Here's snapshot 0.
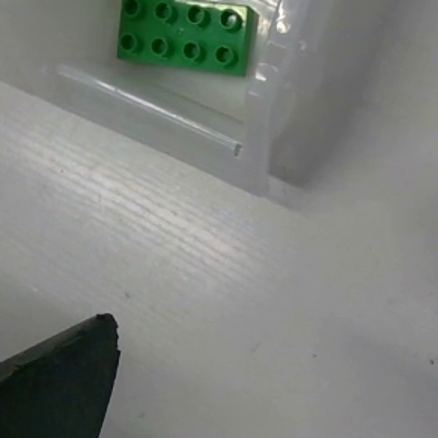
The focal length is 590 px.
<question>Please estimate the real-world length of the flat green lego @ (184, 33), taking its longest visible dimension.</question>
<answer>65mm</answer>
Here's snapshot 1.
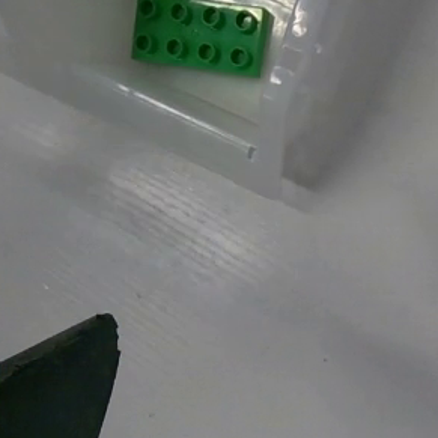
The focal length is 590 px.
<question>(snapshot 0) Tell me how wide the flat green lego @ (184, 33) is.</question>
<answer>30mm</answer>
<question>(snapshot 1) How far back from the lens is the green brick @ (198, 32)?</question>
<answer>277mm</answer>
